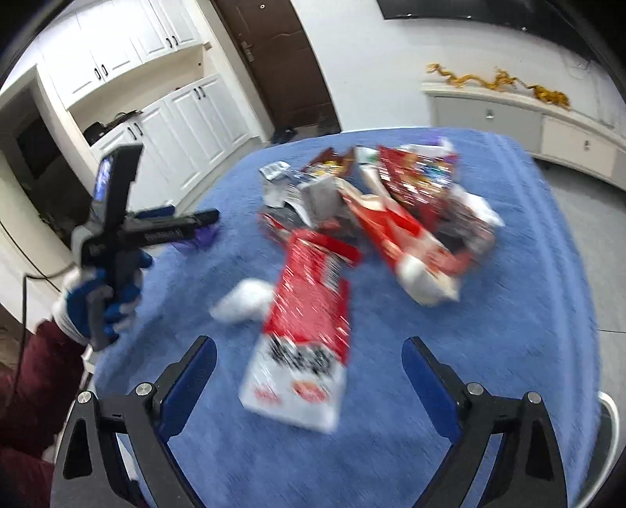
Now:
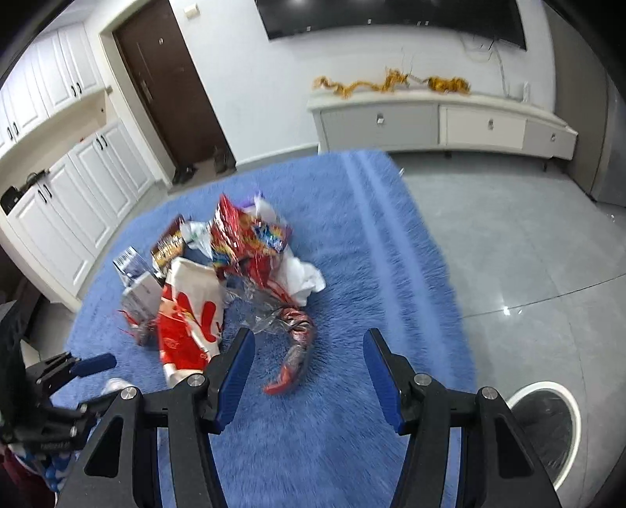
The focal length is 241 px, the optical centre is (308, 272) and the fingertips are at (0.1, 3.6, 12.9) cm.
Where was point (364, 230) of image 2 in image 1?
[517, 195]
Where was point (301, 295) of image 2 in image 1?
[489, 223]
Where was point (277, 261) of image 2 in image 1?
[453, 194]
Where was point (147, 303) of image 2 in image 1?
[317, 206]
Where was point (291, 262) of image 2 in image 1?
[470, 196]
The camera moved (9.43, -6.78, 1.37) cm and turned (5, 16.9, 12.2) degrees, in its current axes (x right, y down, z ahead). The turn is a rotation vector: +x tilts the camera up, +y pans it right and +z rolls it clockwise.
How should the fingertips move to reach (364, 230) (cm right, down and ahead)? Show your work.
In image 1: (517, 195)
Lens distortion: too large to triangulate
Depth ≈ 23.8 cm
Right of the camera ≈ 5.7 cm
Down from the camera ≈ -4.2 cm
From the fingertips = (right, down, depth) − fingertips = (5.7, -4.2, 23.8) − (0.1, 3.6, 12.9) = (5.6, -7.8, 10.9) cm
Would closing now pinch that exact spot? no
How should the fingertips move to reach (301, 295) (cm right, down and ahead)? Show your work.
In image 1: (489, 223)
Lens distortion: too large to triangulate
Depth ≈ 18.5 cm
Right of the camera = (x − centre x) × depth / focal length = (301 − 308) × 18.5 / 241 = -0.5 cm
Down from the camera = (y − centre y) × depth / focal length = (295 − 272) × 18.5 / 241 = 1.8 cm
From the fingertips = (right, down, depth) − fingertips = (-0.5, 1.8, 18.5) − (0.1, 3.6, 12.9) = (-0.6, -1.8, 5.6) cm
Would closing now pinch that exact spot? no
